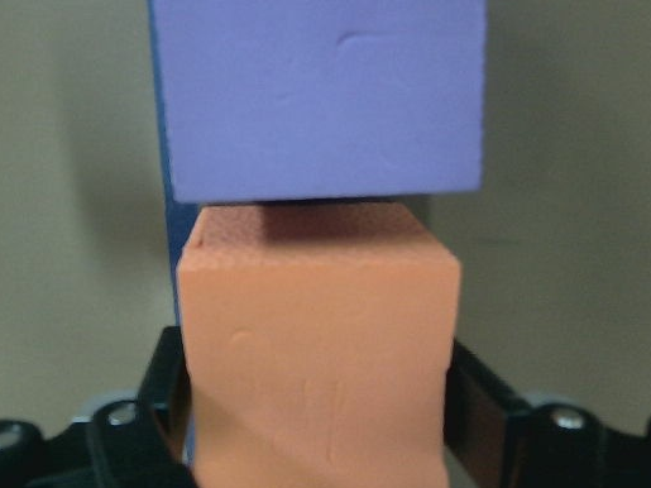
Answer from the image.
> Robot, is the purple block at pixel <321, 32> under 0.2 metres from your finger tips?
Yes.
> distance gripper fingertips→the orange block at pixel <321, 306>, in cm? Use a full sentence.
The Euclidean distance from the gripper fingertips to the orange block at pixel <321, 306> is 3.8 centimetres.
